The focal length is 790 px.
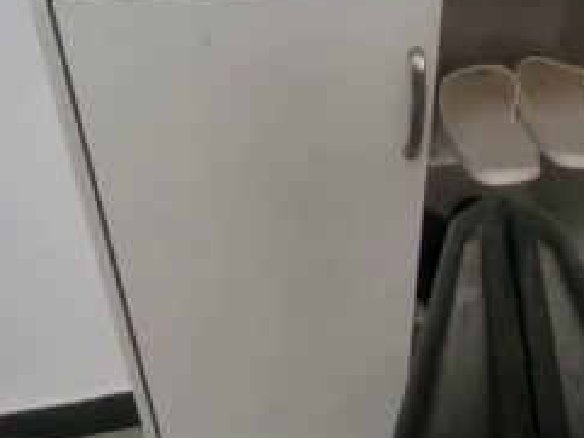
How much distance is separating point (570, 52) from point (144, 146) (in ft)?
1.532

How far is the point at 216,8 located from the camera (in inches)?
17.38

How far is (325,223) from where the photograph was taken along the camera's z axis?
0.553 m

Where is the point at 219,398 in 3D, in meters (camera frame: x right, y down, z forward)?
(-0.054, 0.142, 0.645)

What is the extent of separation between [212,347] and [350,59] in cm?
24.7

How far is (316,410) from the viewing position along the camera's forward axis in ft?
2.247

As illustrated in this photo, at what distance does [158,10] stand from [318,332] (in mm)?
283

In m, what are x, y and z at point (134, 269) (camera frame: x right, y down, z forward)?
(-0.098, 0.033, 0.539)

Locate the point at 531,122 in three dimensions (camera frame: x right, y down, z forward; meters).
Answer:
(0.198, -0.081, 0.638)

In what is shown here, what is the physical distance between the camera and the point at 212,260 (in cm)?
55.0

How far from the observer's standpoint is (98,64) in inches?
17.60

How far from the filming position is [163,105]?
18.49 inches

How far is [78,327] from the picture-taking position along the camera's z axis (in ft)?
3.006

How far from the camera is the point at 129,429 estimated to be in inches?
39.95

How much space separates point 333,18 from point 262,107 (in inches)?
2.66

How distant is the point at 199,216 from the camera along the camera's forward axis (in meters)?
0.524

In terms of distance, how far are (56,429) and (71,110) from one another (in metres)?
0.644
